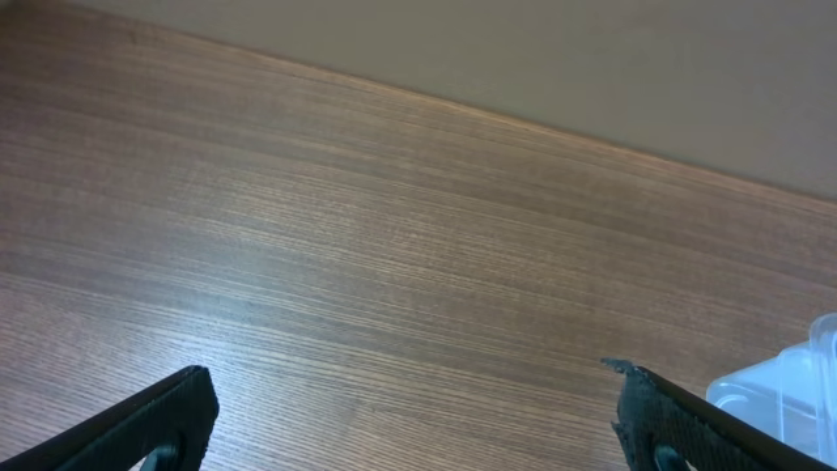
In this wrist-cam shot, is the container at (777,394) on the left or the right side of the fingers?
Right

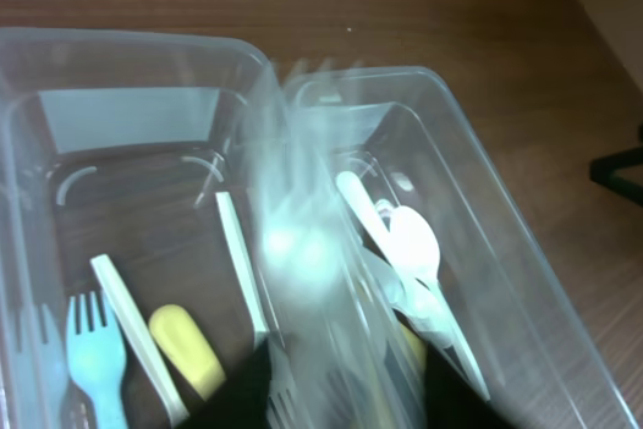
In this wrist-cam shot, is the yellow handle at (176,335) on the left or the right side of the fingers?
Left

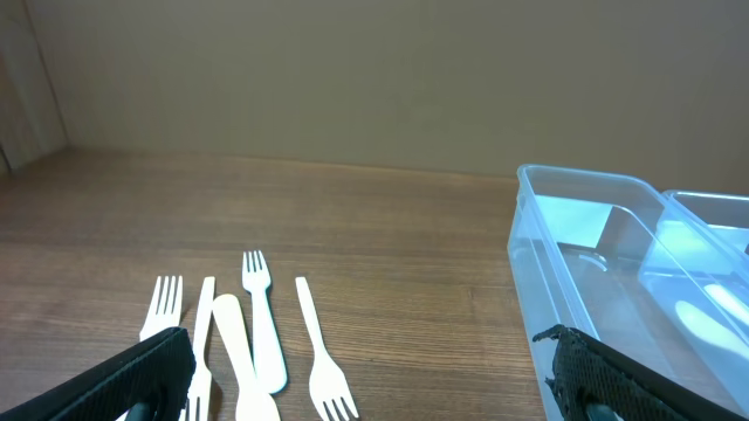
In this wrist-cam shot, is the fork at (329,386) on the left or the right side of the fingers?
Left

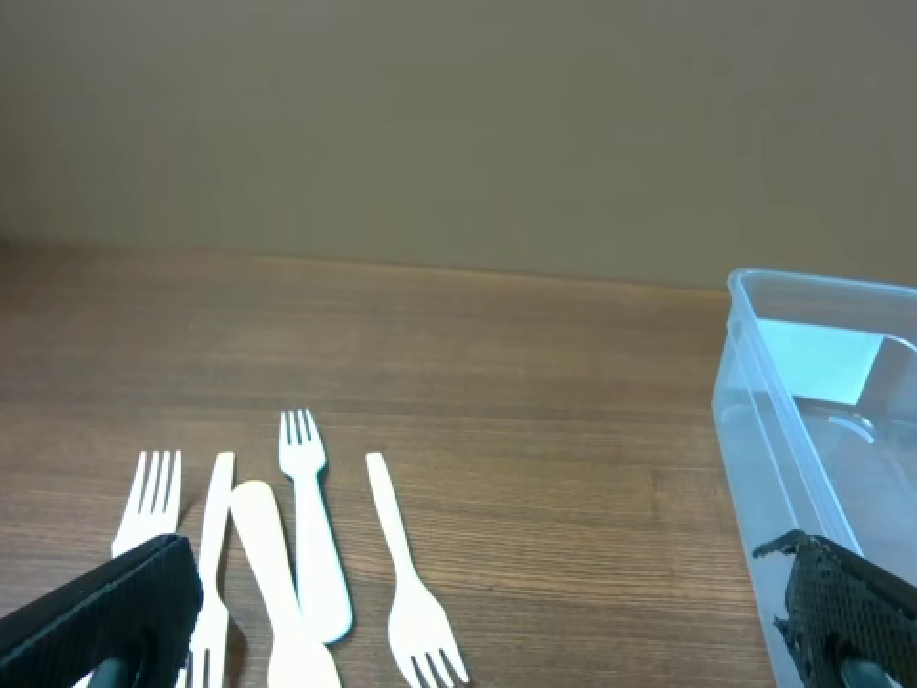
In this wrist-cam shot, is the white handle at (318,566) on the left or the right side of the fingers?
Left

